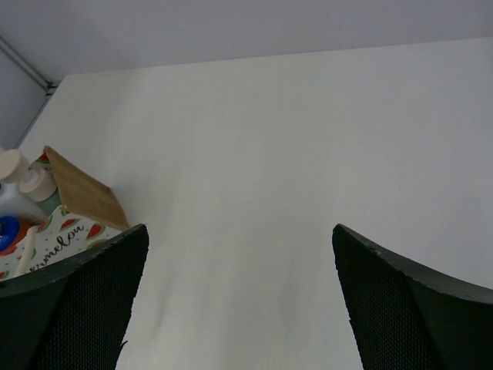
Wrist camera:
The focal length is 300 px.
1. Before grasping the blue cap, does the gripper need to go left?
Yes
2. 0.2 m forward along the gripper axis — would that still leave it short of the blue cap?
No
